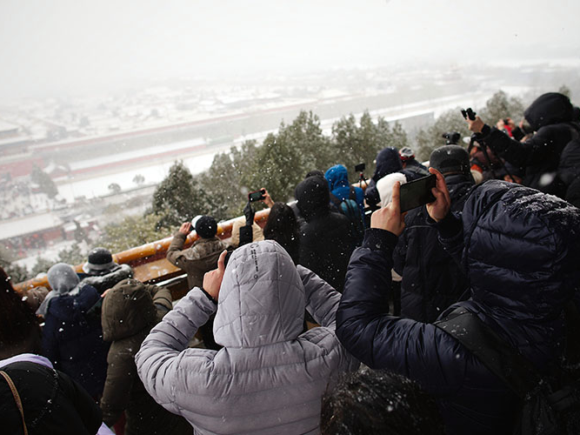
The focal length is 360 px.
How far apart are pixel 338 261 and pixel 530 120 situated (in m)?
2.30

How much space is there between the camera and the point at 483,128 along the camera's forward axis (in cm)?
243

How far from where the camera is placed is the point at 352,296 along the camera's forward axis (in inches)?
38.4

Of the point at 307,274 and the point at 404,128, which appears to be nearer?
the point at 307,274

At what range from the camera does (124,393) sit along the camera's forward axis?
170 cm

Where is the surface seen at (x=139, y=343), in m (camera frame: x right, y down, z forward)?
(-0.70, 0.59, 1.69)

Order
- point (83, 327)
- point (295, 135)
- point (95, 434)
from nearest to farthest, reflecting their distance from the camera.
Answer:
1. point (95, 434)
2. point (83, 327)
3. point (295, 135)

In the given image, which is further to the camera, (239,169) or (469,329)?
(239,169)

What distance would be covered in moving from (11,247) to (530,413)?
3025 cm

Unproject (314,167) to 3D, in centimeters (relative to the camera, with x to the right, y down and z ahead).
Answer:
(97, -198, 1404)

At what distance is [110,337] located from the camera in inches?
65.9

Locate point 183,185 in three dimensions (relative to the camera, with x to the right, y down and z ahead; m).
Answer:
(-3.25, -0.97, 10.95)

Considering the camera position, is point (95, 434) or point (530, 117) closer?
point (95, 434)

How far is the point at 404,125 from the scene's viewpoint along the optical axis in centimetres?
2423

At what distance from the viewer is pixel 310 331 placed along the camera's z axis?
109 cm

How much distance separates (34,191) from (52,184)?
1338mm

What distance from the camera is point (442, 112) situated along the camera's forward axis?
83.7 feet

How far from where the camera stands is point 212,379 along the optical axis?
96 cm

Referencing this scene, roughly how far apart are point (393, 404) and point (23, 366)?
3.37ft

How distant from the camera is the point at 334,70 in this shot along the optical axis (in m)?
57.1

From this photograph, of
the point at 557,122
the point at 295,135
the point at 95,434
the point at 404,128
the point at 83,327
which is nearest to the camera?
the point at 95,434

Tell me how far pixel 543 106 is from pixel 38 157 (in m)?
39.4

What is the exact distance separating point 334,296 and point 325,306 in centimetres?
5
